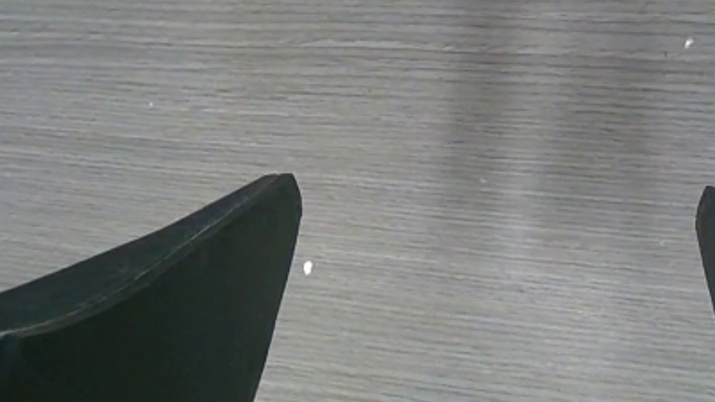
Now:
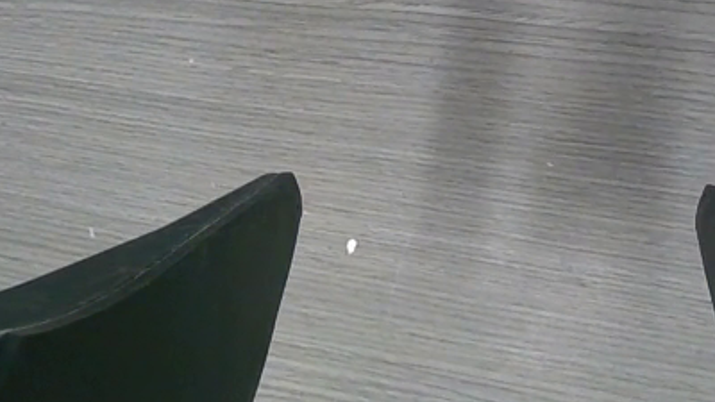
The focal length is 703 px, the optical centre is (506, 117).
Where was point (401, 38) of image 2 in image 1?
[341, 72]
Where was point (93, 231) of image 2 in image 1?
hidden
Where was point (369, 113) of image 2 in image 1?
[316, 143]
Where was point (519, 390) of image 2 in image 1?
[470, 393]
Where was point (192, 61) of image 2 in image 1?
[151, 104]
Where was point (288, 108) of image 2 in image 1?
[242, 142]
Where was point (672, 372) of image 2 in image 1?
[609, 367]
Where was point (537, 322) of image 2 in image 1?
[482, 328]
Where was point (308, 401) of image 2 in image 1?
out of view
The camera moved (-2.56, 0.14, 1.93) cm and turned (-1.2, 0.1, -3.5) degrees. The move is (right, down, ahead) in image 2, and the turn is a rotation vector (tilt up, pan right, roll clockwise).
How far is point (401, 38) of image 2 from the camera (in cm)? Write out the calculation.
Match in image 1: (341, 72)
Lens distortion: small
Without the rotation = (341, 72) rotated by (1.2, -0.1, 3.5) degrees = (343, 47)
Shift in x = 343 - 401 = -58 px
Pixels from centre = 343 - 506 = -163 px
Depth = (focal length * move right - pixels from centre * move ahead) / shift = (703 * (-2.56) - (-163) * 1.93) / (-58) = (-1799.68 - (-314.59)) / (-58) = -1485.09 / (-58) = 25.6 cm
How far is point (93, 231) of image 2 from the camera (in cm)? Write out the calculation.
Match in image 1: hidden, so can't triangulate
Depth: about 28.5 cm
